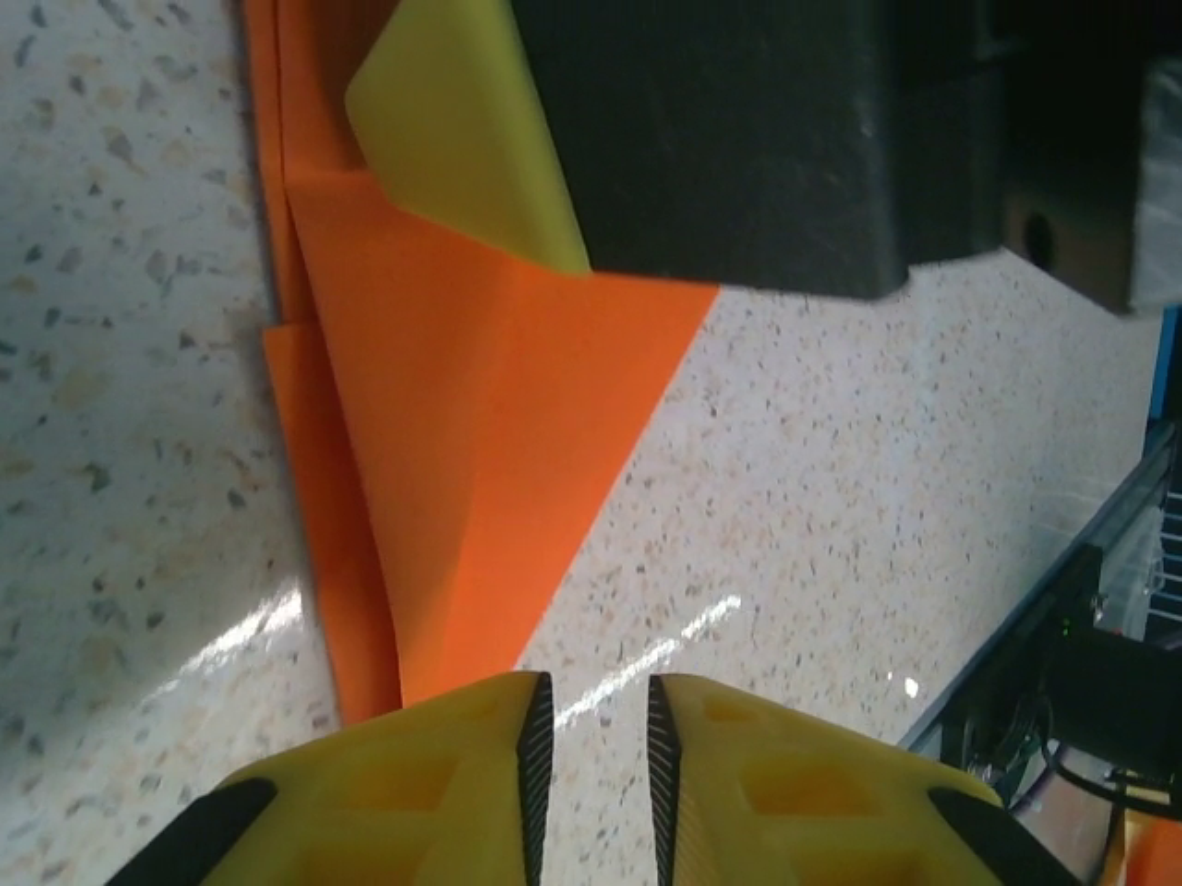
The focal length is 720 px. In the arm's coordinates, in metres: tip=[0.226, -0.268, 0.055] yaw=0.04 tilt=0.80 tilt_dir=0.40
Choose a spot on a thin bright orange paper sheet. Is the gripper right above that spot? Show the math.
Thin bright orange paper sheet: at (499, 383)
Where the gripper would land: (426, 601)
Error right in the picture ≈ 0.017 m
Error up in the picture ≈ 0.036 m
Picture right, in the arm's axes = (cos(yaw), sin(yaw)) = (cos(0.04), sin(0.04)) = (0.999, 0.040)
Picture up, in the arm's axes = (-sin(yaw), cos(yaw)) = (-0.040, 0.999)
Move = error right × picture right + error up × picture up = 0.017 × (0.999, 0.040) + 0.036 × (-0.040, 0.999) = (0.016, 0.037) m
Target = tip + move = (0.226, -0.268) + (0.016, 0.037) = (0.242, -0.231) m
Distance to move = √(0.016² + 0.037²) = 0.040 m
Lined up (within 0.02 m)? 0.040 ≥ 0.02, so no
